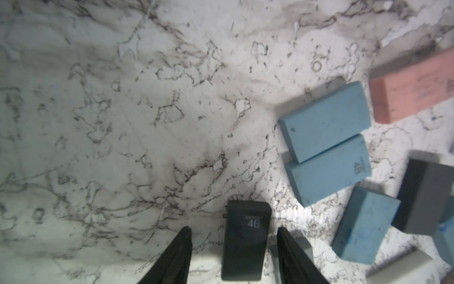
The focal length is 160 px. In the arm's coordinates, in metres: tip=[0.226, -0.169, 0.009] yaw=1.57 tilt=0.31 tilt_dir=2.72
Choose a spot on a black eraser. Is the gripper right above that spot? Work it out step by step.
Black eraser: pixel (246, 246)
Where the gripper would land: (232, 234)
Gap right in the image ≈ 0.007 m
Gap up in the image ≈ -0.001 m
Image right, in the arm's axes = (cos(yaw), sin(yaw)) = (cos(1.57), sin(1.57)) = (0.001, 1.000)
Image up, in the arm's axes = (-sin(yaw), cos(yaw)) = (-1.000, 0.001)
Move = gap right × image right + gap up × image up = 0.007 × (0.001, 1.000) + (-0.001) × (-1.000, 0.001) = (0.001, 0.007) m
New position = tip + move = (0.226, -0.169) + (0.001, 0.007) = (0.227, -0.162) m
Distance to move = √(0.001² + 0.007²) = 0.007 m
Lined up (within 0.02 m)? 0.007 < 0.02, so yes
